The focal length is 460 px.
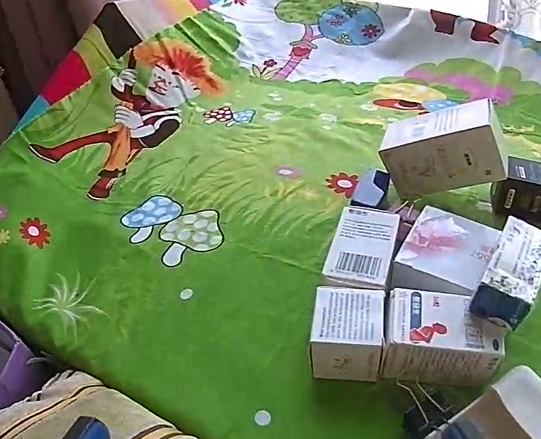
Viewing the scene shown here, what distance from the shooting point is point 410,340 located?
0.233 m

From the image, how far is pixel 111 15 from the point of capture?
52.3 centimetres

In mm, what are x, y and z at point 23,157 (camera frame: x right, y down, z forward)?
(-261, -75, 436)

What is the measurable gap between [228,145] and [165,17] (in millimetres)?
253

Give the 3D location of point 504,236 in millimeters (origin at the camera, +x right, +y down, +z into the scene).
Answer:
(143, 6, 256)

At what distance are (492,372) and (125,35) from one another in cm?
54.3

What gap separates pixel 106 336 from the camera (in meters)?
0.303

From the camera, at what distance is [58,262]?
0.370m

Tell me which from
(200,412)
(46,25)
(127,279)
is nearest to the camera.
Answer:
(200,412)

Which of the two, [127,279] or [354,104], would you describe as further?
[354,104]

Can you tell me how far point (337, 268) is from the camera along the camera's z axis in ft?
0.910

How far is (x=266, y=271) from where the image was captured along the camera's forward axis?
336 millimetres

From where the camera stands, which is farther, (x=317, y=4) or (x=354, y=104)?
(x=317, y=4)

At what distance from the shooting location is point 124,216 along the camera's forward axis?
0.398 metres

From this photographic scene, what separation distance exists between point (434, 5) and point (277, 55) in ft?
0.931

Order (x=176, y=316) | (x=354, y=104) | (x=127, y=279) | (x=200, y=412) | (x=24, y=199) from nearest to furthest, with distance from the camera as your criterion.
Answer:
(x=200, y=412) < (x=176, y=316) < (x=127, y=279) < (x=24, y=199) < (x=354, y=104)

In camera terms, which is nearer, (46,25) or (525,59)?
(525,59)

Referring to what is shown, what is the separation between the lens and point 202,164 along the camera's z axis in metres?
0.453

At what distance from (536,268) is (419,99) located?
343mm

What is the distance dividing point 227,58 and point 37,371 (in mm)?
476

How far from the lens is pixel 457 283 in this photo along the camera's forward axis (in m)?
0.265

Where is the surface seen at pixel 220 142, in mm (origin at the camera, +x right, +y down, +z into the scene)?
(-53, -83, 484)

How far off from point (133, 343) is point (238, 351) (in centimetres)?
7.5
